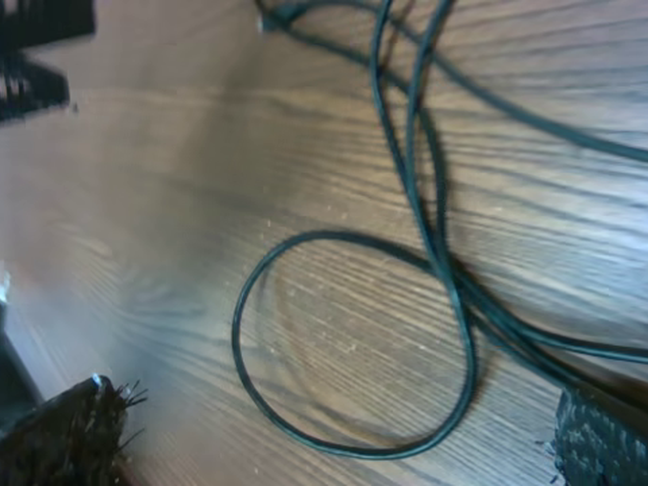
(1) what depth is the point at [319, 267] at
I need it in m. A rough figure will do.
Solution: 0.25 m
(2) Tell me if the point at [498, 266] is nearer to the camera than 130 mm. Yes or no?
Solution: no
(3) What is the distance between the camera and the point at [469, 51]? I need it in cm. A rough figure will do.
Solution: 19 cm
